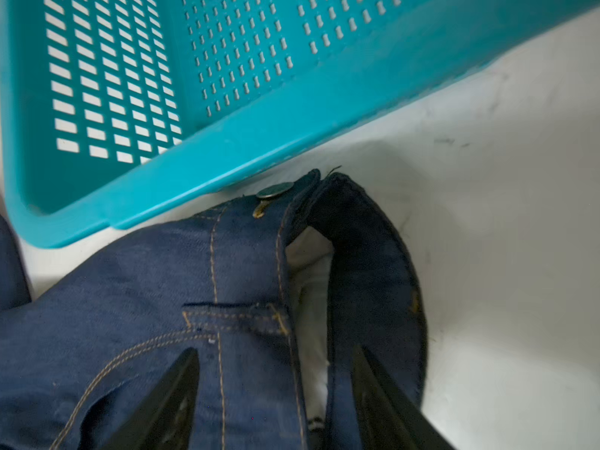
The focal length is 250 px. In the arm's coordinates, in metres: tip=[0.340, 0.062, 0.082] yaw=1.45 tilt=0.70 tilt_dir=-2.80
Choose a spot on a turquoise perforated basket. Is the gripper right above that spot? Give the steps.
Turquoise perforated basket: at (159, 99)
Going straight down, the gripper lands at: (280, 351)
Error right in the image ~ -0.101 m
Error up in the image ~ 0.145 m
Image right, in the arm's axes = (cos(yaw), sin(yaw)) = (cos(1.45), sin(1.45)) = (0.121, 0.993)
Image up, in the arm's axes = (-sin(yaw), cos(yaw)) = (-0.993, 0.121)
Move = error right * image right + error up * image up = -0.101 * (0.121, 0.993) + 0.145 * (-0.993, 0.121) = (-0.156, -0.083) m
New position = tip + move = (0.340, 0.062) + (-0.156, -0.083) = (0.184, -0.021) m
Length of the move = sqrt((-0.156)**2 + (-0.083)**2) = 0.177 m
Lined up (within 0.02 m)? 0.177 >= 0.02, so no
